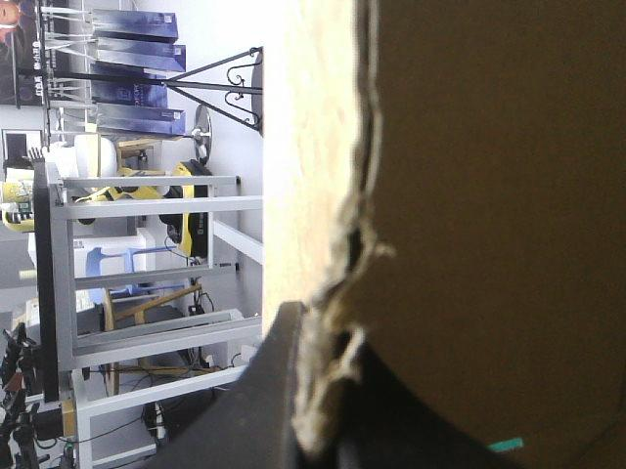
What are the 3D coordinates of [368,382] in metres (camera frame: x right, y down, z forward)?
(0.010, 0.028, 0.080)

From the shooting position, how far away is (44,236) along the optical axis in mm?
1317

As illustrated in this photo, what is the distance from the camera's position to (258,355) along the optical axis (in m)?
0.091

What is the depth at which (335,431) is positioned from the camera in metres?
0.069

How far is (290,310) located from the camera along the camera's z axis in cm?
11.0

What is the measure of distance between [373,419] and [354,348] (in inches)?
0.88

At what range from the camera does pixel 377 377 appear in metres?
0.082

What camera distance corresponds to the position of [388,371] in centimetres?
8.3

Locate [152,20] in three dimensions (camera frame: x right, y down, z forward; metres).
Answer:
(-0.742, -0.903, 2.306)

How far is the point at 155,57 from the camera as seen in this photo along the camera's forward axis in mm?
2290

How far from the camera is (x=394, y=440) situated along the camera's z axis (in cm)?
6.3
